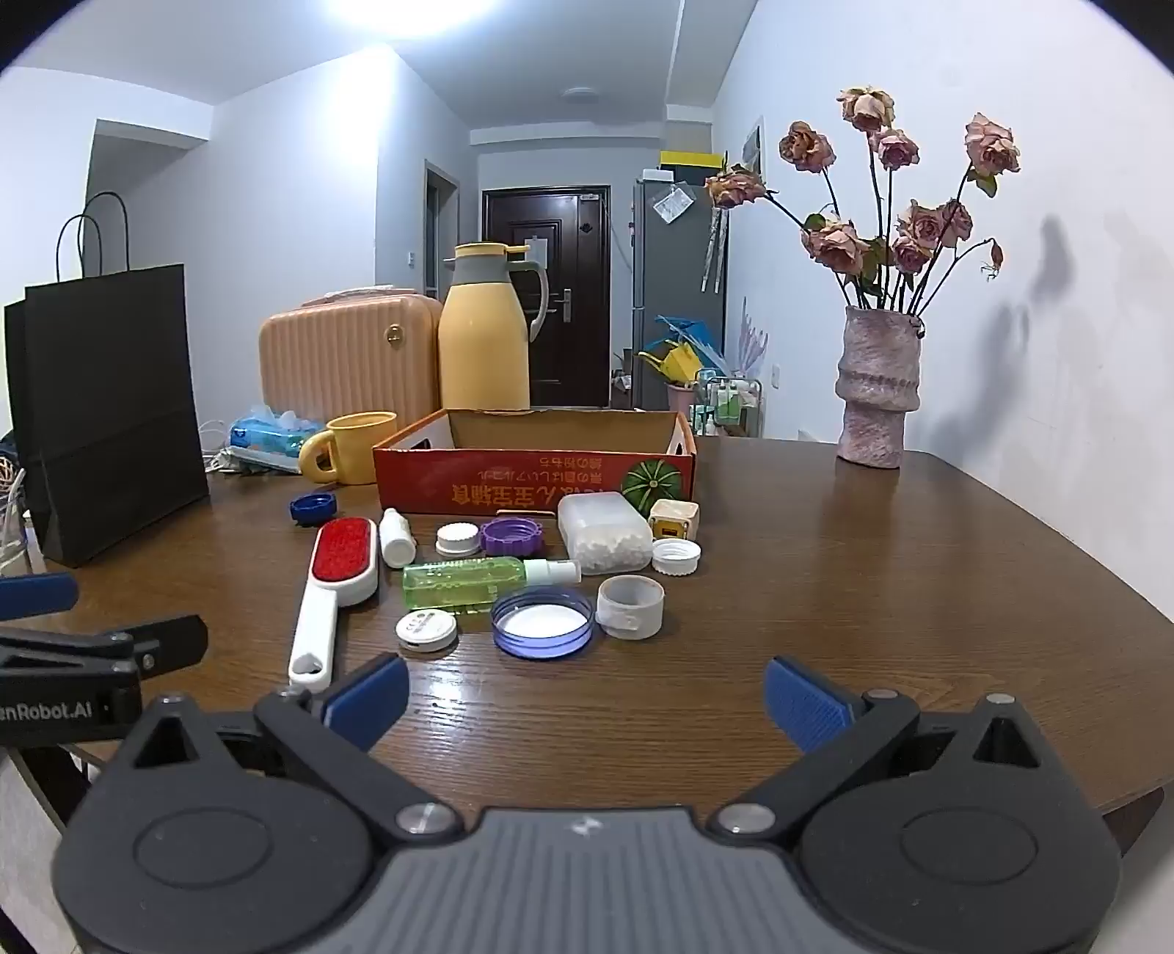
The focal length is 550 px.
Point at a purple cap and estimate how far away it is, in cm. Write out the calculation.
Location: (509, 536)
Edge pixels: (481, 537), (543, 537)
Size in pixels = 543 - 481 = 62 px
True size ~ 5.2 cm
Depth = focal length * true size / size in pixels = 550 * 5.2 / 62 = 46.1 cm
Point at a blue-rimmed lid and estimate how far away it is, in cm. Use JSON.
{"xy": [543, 623], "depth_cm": 36.0}
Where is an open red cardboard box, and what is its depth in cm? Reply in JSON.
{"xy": [536, 475], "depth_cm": 52.5}
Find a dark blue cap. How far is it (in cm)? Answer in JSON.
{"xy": [310, 507], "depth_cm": 52.0}
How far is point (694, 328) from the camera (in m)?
2.766
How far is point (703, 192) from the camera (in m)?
2.757
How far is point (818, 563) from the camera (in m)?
0.453
